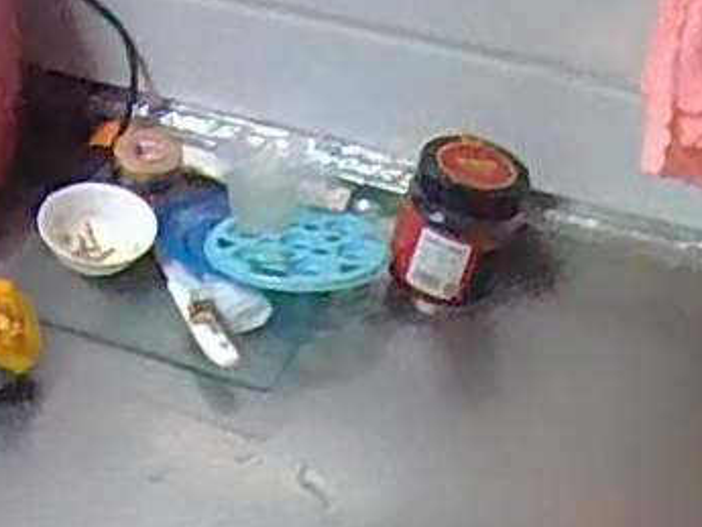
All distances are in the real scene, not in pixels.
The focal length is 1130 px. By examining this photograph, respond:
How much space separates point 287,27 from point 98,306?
31.8cm

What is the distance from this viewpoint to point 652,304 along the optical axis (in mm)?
863

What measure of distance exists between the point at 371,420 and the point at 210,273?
16.8 cm

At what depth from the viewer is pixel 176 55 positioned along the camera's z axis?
1.03m

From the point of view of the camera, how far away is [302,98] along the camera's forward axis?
1.09 metres

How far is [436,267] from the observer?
0.85m

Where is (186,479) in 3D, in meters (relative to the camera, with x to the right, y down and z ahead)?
(-0.108, 0.141, 0.749)

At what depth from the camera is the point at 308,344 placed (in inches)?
32.15

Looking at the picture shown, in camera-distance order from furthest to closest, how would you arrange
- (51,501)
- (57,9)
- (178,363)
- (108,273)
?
(57,9) → (108,273) → (178,363) → (51,501)

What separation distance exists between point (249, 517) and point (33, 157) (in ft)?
1.84

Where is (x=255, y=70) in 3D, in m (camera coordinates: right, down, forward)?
(-0.090, -0.181, 1.052)

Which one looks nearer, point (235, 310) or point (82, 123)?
point (235, 310)

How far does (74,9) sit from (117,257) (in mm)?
252

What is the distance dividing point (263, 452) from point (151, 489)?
7.6cm

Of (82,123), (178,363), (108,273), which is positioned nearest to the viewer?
(178,363)

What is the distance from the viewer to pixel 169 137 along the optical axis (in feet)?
3.10

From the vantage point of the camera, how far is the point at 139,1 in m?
1.00

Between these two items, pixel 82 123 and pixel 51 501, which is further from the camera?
pixel 82 123

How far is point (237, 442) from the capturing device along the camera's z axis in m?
0.76

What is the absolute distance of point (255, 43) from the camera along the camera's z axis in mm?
1026

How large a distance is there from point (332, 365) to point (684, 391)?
0.875 feet

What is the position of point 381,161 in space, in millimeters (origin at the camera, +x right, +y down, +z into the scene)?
(25, -84, 935)
